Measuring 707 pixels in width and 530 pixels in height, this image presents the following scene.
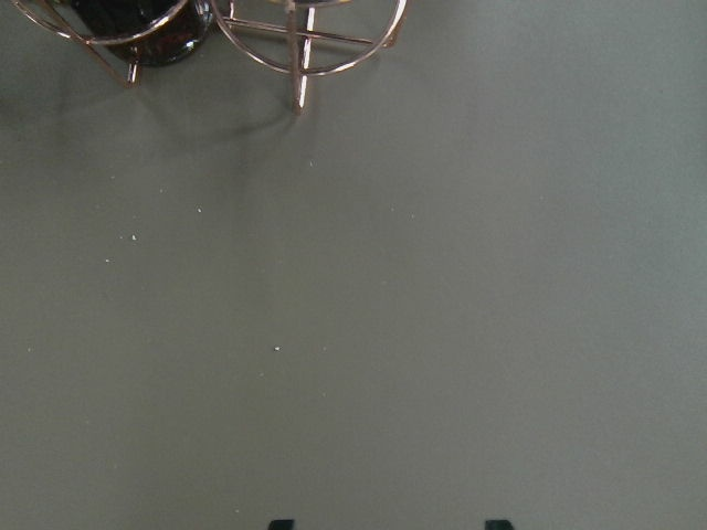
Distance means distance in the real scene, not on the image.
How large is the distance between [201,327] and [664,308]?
0.869 feet

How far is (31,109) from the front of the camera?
27.0cm

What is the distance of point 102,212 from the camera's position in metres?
0.273

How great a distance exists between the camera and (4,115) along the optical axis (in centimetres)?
26.9

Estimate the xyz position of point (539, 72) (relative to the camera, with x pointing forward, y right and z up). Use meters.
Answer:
(0.295, 0.107, 0.113)

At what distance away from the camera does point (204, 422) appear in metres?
0.277

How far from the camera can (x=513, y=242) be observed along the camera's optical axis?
0.959 ft

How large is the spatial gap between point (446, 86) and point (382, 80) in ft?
0.120

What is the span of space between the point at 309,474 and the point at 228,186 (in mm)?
164

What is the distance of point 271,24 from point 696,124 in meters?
0.254

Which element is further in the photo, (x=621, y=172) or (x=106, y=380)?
(x=621, y=172)

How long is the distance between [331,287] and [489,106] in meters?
0.136

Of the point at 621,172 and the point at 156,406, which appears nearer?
the point at 156,406

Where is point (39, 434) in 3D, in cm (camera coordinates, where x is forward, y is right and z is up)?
(26.8, -16.5, -8.7)

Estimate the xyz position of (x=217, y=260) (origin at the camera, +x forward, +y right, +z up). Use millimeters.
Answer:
(278, -74, 4)

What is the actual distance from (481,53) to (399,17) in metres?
0.083

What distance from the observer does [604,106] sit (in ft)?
0.978

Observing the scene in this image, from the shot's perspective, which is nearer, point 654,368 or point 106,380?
point 106,380

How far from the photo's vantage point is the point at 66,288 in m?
0.271

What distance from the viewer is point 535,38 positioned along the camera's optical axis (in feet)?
0.968

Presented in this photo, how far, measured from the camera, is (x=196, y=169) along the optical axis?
0.278m
